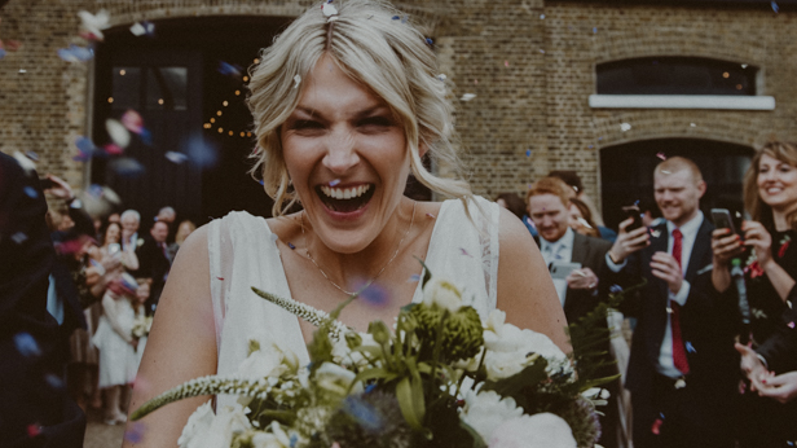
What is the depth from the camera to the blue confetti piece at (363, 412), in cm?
94.9
